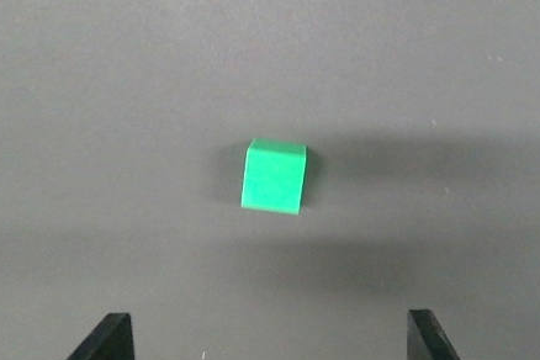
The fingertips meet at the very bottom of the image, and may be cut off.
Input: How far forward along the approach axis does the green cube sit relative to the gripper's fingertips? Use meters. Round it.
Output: 0.13 m
